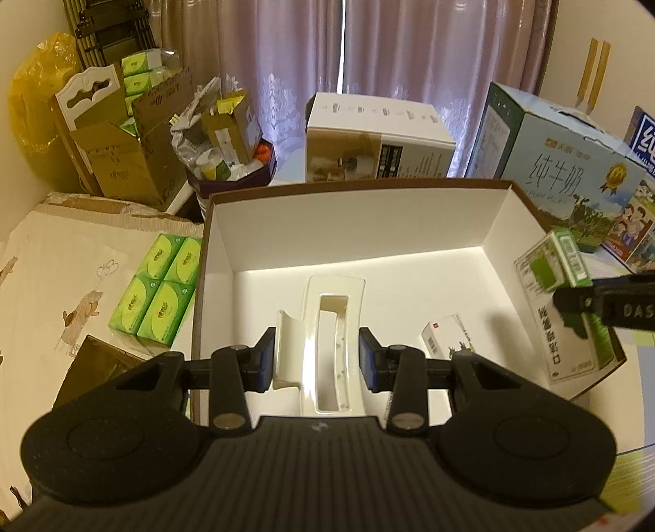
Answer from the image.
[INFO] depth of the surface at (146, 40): 1.10 meters.
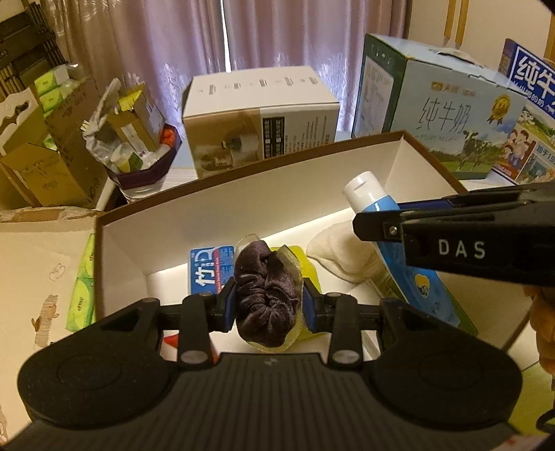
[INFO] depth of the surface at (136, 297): 0.23 meters.
